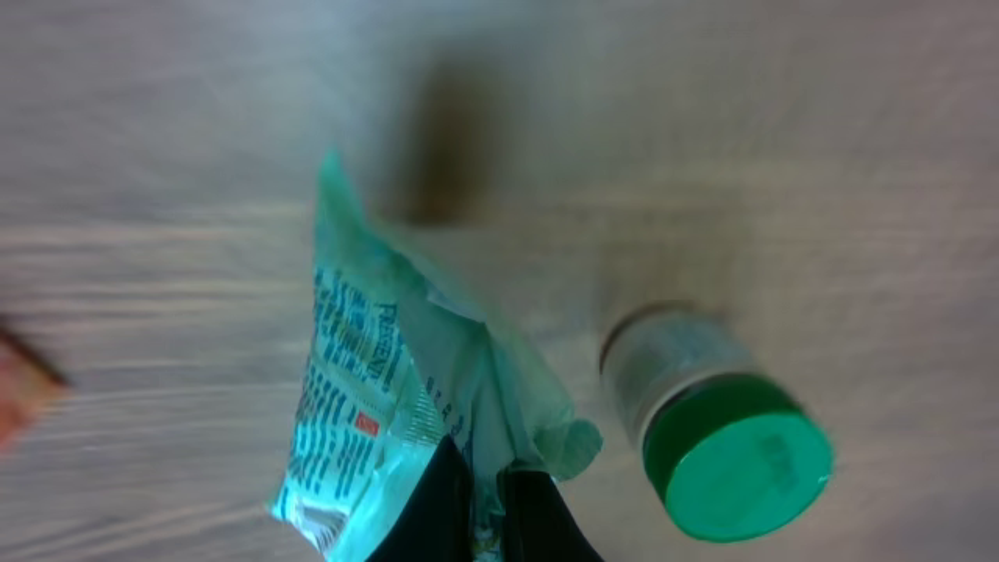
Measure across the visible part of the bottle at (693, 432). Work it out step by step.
Physical size ≈ 5.9 cm
Opposite edges: (646, 473), (763, 372)
Size in pixels = sqrt((763 - 646)^2 + (473 - 372)^2) = 155 px
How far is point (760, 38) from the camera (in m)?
0.200
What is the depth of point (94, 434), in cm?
24.5
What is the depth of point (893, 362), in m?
0.280
